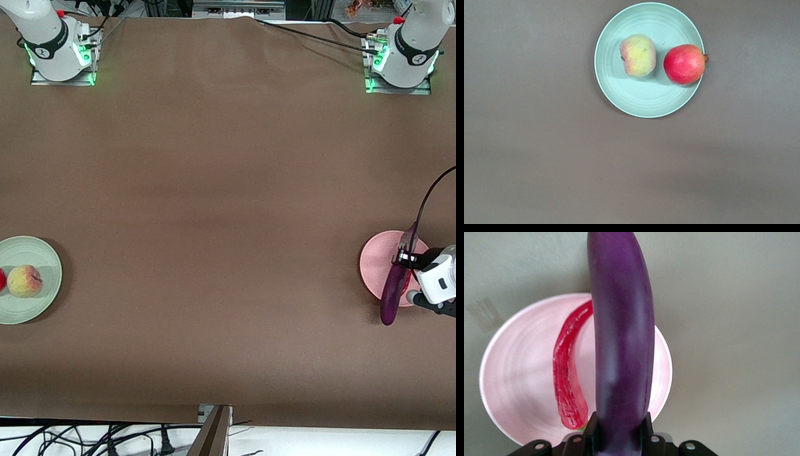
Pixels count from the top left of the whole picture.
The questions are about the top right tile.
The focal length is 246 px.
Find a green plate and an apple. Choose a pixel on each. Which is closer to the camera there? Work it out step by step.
Green plate: at (646, 101), depth ≈ 53.6 cm
Apple: at (684, 64), depth ≈ 45.3 cm
Compare the depths: 45.3 < 53.6
Closer: apple
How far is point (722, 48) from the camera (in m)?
0.515
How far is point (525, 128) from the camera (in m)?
0.557
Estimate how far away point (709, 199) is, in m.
0.605
